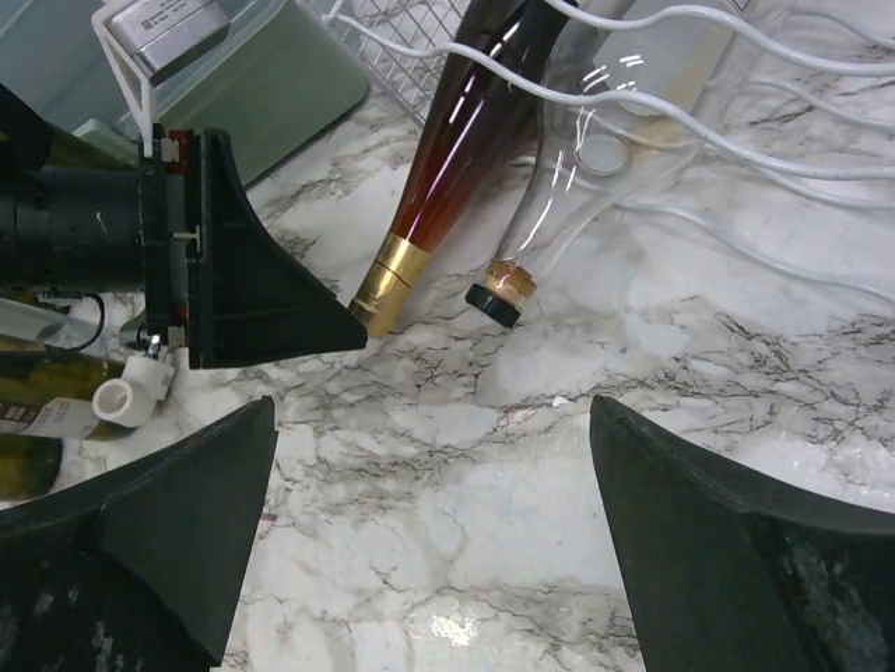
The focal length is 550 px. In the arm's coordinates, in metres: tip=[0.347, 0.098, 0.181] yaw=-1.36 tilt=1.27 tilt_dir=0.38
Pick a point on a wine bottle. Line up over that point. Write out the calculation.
Wine bottle: pixel (48, 384)
Going straight down, the gripper lands at: (599, 472)
Error right in the image ≈ -0.400 m
Error up in the image ≈ 0.086 m
Image right, in the arm's axes = (cos(yaw), sin(yaw)) = (cos(-1.36), sin(-1.36)) = (0.209, -0.978)
Image up, in the arm's axes = (-sin(yaw), cos(yaw)) = (0.978, 0.209)
Move = error right × image right + error up × image up = -0.400 × (0.209, -0.978) + 0.086 × (0.978, 0.209) = (0.001, 0.409) m
Goal = tip + move = (0.347, 0.098) + (0.001, 0.409) = (0.348, 0.507) m
Length of the move = √(0.001² + 0.409²) = 0.409 m
Lined up already (within 0.02 m)? 0.409 ≥ 0.02, so no
